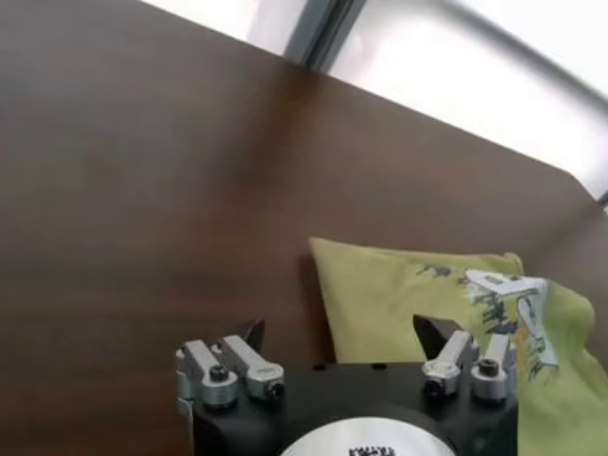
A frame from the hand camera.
- pixel x=374, y=217 depth (from camera): 413 mm
- pixel x=258, y=274 depth (from camera): 299 mm
- pixel x=458, y=305 depth (from camera): 319 mm
- pixel x=76, y=188 depth (from camera): 278 mm
